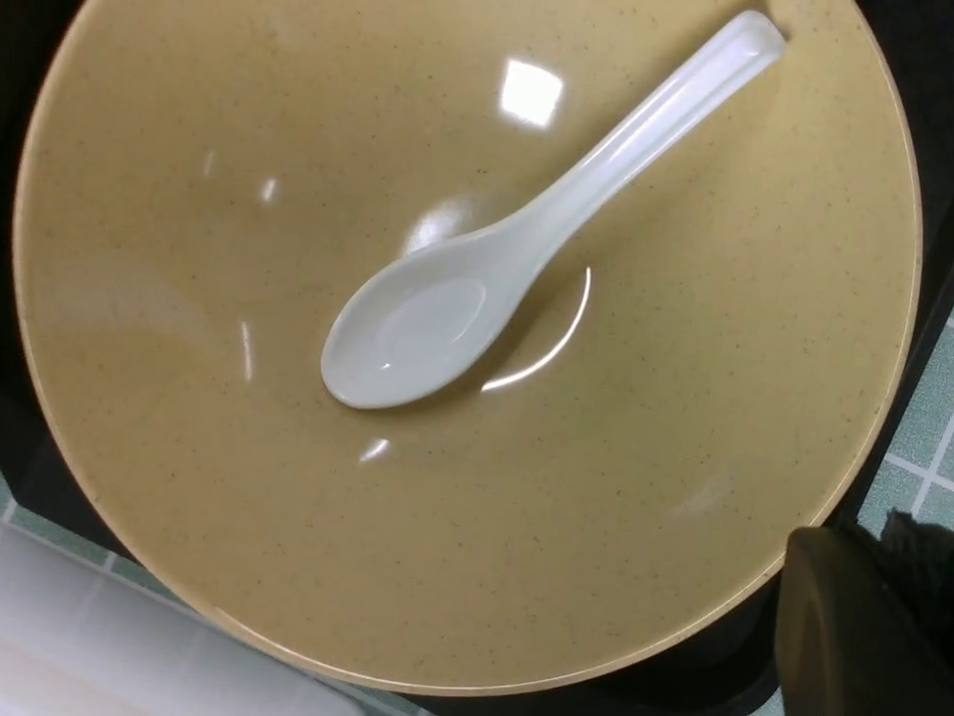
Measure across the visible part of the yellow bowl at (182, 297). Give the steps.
True size ≈ 21.5 cm
Edges: (25, 348), (899, 348)
Apparent size = 899 - 25 = 874 px
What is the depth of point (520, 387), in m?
0.29
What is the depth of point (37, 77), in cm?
29.9
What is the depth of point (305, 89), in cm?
27.1
